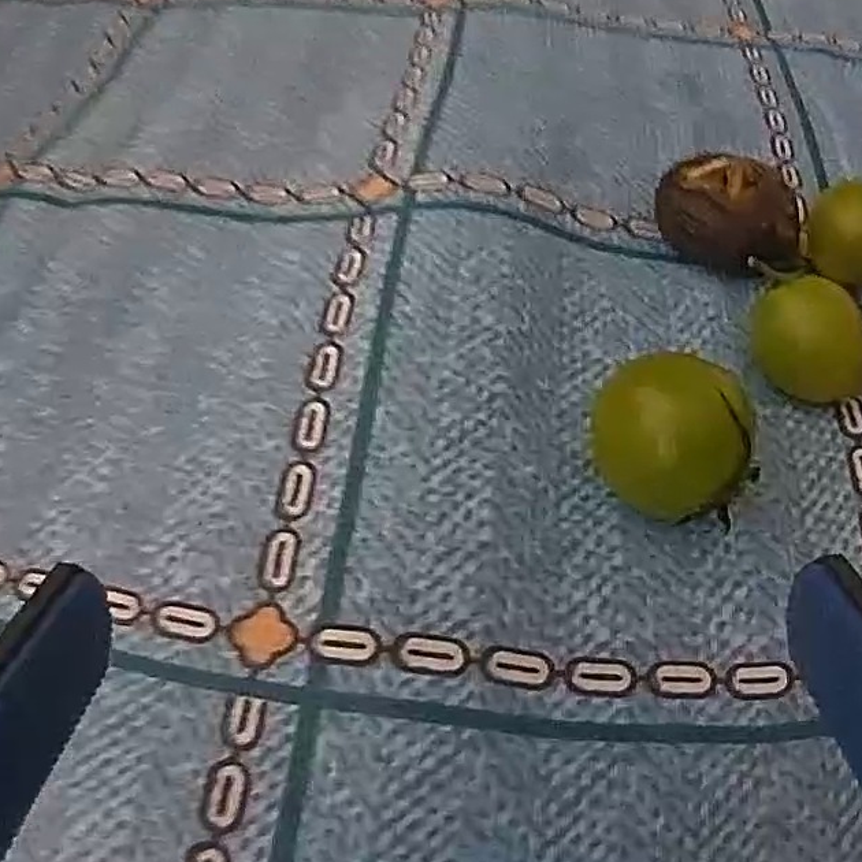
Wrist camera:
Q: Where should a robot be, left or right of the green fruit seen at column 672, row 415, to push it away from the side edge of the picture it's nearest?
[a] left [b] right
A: b
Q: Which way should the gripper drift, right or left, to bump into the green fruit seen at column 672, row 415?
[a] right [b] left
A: a
